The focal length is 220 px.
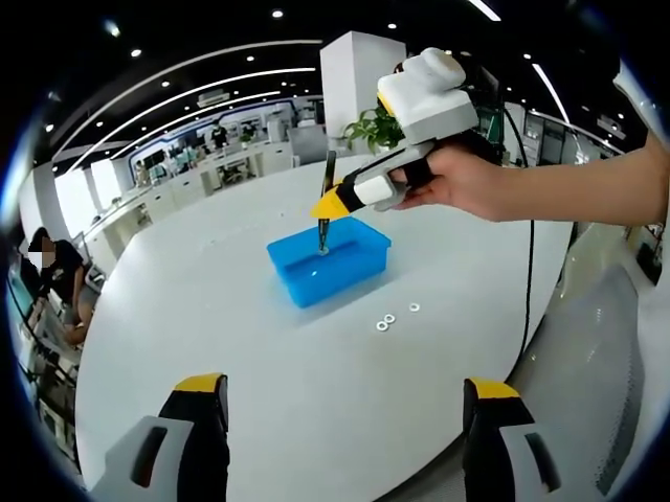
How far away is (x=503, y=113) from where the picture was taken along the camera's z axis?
43.49 inches

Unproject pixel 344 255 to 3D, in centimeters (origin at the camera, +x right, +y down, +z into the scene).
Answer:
(-0.1, -2.5, 39.8)

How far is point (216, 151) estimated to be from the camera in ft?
12.175

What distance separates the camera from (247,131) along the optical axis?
4011 millimetres

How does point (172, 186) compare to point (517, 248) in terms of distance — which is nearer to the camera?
point (517, 248)

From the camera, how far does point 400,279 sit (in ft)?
1.116

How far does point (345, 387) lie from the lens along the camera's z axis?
0.701 feet

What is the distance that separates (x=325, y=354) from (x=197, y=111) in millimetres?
5841

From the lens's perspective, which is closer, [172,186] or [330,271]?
[330,271]

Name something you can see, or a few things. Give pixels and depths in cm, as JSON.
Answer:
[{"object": "tweezers", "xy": [321, 231], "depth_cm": 24.7}, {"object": "container", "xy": [305, 289], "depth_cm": 28.6}]

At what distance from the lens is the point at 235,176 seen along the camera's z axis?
12.208 ft

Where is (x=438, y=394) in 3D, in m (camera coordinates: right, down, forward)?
(0.099, 0.134, 0.194)

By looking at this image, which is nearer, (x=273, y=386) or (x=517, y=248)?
(x=273, y=386)

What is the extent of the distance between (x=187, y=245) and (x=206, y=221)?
0.492 ft

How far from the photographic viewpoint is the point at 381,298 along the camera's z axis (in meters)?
0.311

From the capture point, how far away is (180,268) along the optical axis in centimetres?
41.7

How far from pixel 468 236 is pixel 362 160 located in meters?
0.822

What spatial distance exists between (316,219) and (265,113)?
5.357 m
